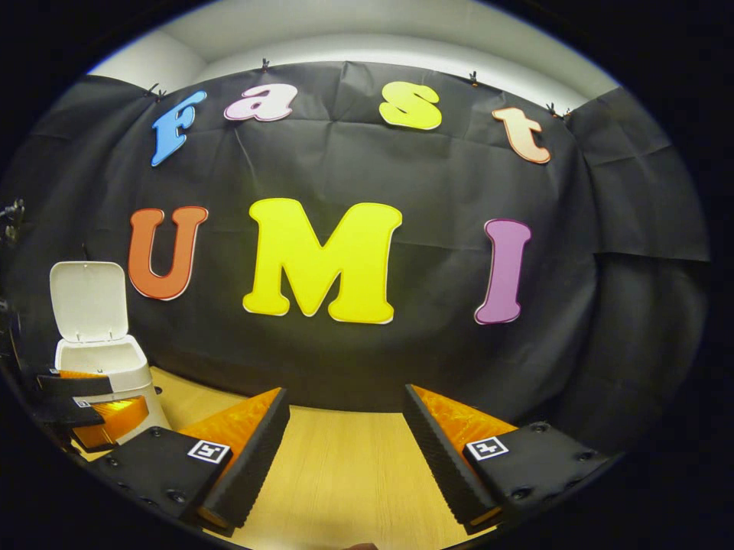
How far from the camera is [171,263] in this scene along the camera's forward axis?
558 millimetres

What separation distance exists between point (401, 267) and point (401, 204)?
194 mm

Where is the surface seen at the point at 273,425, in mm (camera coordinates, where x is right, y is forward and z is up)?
(-47, 95, -88)

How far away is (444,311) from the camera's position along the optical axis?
637 millimetres

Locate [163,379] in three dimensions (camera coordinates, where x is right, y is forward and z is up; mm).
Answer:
(-770, 594, -449)

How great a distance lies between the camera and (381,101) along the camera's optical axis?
2.069 ft

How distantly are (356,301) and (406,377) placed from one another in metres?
0.311

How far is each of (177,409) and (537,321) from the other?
3.972 feet

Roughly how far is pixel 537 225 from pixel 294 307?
0.793m

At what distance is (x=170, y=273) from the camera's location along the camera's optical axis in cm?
55.8

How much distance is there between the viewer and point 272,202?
1.927ft

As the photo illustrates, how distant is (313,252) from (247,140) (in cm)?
46.7

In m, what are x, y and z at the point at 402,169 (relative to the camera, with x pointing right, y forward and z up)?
(0.106, 0.631, 0.344)

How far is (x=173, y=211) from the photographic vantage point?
1.804ft

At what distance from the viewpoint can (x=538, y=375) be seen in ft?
2.204

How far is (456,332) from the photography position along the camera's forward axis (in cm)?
64.6

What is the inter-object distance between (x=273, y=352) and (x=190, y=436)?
0.609 meters

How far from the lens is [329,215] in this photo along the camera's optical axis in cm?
61.2
